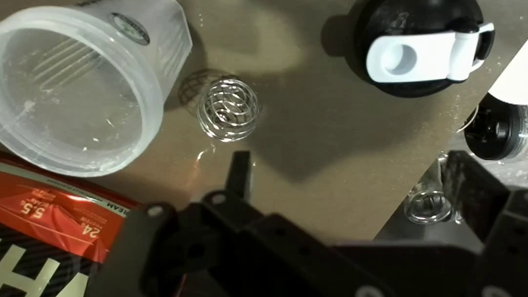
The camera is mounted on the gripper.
the ball grip opening	0.055 metres
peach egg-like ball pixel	not in frame
